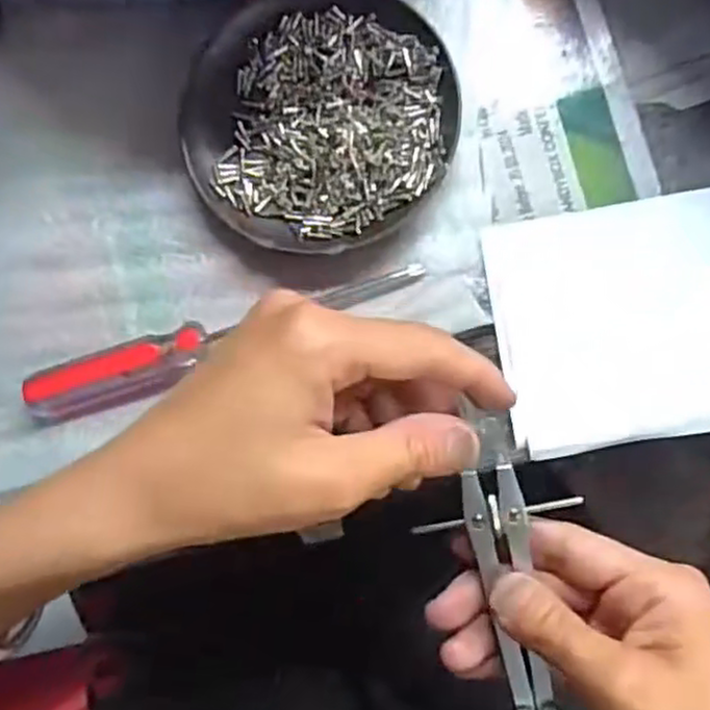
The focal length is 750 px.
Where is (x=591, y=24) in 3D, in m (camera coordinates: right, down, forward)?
(0.103, -0.144, 0.321)

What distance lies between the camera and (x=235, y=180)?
327 millimetres

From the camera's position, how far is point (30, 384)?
0.327m

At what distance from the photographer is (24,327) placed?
345 millimetres

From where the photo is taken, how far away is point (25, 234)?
34.9 cm

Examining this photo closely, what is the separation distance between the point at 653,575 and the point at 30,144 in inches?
12.66

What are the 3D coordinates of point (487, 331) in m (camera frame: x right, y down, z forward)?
(0.057, -0.010, 0.318)

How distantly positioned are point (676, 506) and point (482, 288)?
65.1 centimetres

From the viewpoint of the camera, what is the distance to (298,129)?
12.88 inches

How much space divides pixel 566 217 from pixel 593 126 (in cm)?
4.1

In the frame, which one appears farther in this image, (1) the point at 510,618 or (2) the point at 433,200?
(2) the point at 433,200

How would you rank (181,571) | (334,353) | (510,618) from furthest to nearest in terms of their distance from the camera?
1. (181,571)
2. (510,618)
3. (334,353)

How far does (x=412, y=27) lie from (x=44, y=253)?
0.193m

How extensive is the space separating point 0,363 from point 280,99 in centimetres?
17.4

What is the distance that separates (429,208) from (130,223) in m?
0.136

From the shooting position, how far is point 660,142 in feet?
1.032

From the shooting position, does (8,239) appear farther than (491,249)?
Yes

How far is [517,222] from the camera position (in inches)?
12.48

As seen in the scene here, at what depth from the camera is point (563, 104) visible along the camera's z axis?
31.9cm

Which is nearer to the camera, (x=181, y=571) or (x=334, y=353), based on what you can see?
(x=334, y=353)

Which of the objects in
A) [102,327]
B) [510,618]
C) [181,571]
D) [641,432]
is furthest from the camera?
[181,571]

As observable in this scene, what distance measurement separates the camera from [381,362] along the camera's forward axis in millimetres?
234

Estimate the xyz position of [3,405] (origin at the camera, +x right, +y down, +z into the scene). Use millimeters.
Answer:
(-160, 23, 346)
